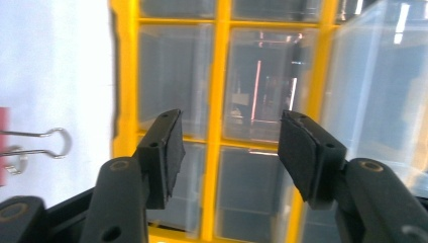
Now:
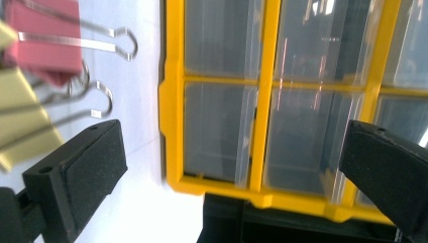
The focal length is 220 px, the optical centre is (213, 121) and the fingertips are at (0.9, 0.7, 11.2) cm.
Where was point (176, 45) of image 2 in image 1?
[129, 103]
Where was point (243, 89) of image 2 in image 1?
[193, 148]
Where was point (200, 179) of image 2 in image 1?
[155, 227]
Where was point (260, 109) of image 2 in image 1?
[209, 166]
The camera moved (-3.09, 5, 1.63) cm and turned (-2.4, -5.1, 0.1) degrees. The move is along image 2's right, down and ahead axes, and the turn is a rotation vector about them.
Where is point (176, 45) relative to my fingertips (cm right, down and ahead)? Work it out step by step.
In image 1: (129, 103)
Lens distortion: small
With the camera's turn undone = (129, 103) rotated by (2.4, 5.1, -0.1) degrees = (150, 94)
Disparity in y = 94 - 45 = 49 px
Pixels from centre = 94 - 121 = -27 px
Depth = (focal length * move down - pixels from centre * move ahead) / disparity = (220 * 5 - (-27) * 1.63) / 49 = (1100 - (-44.01)) / 49 = 1144.01 / 49 = 23.3 cm
Right of the camera = (x - centre x) * depth / focal length = (176 - 213) * 23.3 / 220 = -3.9 cm
Down from the camera = (y - centre y) * depth / focal length = (45 - 121) * 23.3 / 220 = -8.0 cm
From the fingertips = (right, down, depth) - fingertips = (-3.9, -8.0, 23.3) - (0.9, 0.7, 11.2) = (-4.8, -8.7, 12.1) cm
Between the fingers? no
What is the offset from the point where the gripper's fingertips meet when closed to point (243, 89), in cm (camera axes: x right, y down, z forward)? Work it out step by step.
In image 1: (193, 148)
Lens distortion: small
With the camera's turn undone = (193, 148) rotated by (2.4, 5.1, -0.1) degrees = (213, 139)
Disparity in y = 139 - 89 = 50 px
Pixels from centre = 139 - 121 = 18 px
Depth = (focal length * move down - pixels from centre * move ahead) / disparity = (220 * 5 - 18 * 1.63) / 50 = (1100 - 29.34) / 50 = 1070.66 / 50 = 21.4 cm
Right of the camera = (x - centre x) * depth / focal length = (243 - 213) * 21.4 / 220 = 2.9 cm
Down from the camera = (y - centre y) * depth / focal length = (89 - 121) * 21.4 / 220 = -3.1 cm
From the fingertips = (right, down, depth) - fingertips = (2.9, -3.1, 21.4) - (0.9, 0.7, 11.2) = (2.0, -3.8, 10.2) cm
Between the fingers? no
